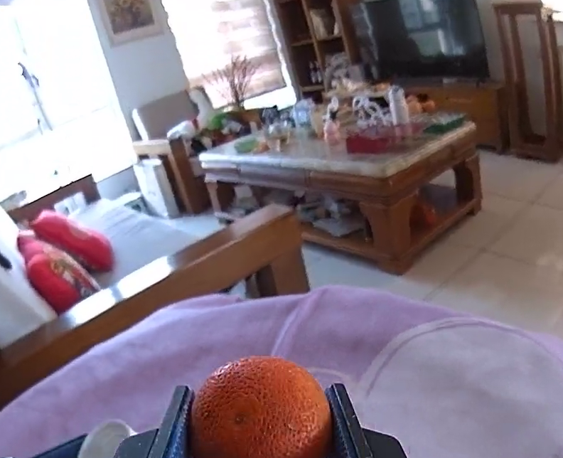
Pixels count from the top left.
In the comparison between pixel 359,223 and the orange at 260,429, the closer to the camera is the orange at 260,429.
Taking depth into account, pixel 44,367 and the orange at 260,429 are 0.89 metres apart.
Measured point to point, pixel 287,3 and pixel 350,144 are 2.94 metres apart.
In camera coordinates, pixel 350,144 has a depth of 1.89 metres.
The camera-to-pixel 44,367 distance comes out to 0.80 metres.
